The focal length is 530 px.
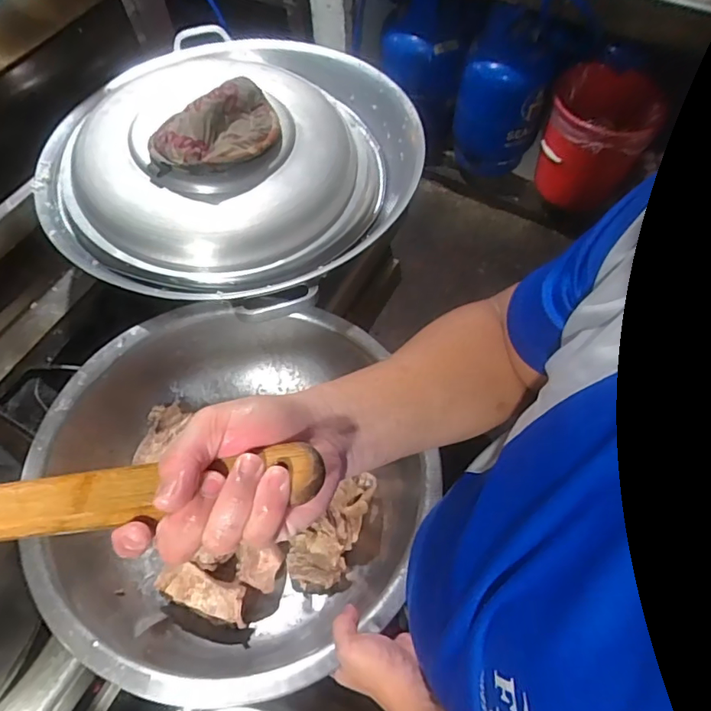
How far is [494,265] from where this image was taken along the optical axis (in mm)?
1786

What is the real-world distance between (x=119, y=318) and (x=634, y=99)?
1642 millimetres

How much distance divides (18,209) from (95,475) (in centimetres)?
66.6

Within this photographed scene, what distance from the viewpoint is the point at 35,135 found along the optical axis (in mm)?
1021

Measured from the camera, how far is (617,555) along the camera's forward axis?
0.770ft

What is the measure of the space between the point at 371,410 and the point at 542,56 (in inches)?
58.38

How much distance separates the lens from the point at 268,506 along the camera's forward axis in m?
0.274

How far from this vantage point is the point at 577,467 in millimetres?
273

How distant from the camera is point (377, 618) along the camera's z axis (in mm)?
543

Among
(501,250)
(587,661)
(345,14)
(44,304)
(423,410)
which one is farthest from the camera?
(501,250)

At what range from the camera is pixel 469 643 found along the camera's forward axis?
0.336m

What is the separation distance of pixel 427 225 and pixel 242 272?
131.7 cm

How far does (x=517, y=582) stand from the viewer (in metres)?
0.295

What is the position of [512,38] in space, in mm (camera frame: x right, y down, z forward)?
(424, -855, 1421)

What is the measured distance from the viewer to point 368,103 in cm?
89.6

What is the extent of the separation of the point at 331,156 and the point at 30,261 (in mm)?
504

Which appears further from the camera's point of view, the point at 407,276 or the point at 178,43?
the point at 407,276

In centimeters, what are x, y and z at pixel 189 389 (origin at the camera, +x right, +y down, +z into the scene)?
(-24.0, 4.9, 76.4)

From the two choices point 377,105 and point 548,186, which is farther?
point 548,186

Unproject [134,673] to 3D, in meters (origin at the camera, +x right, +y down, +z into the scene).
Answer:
(-0.211, 0.303, 0.502)

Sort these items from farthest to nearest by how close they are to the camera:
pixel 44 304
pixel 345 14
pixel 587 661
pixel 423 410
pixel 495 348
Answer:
pixel 345 14
pixel 44 304
pixel 495 348
pixel 423 410
pixel 587 661

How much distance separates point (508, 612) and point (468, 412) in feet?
0.491

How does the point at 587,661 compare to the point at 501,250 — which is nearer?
the point at 587,661
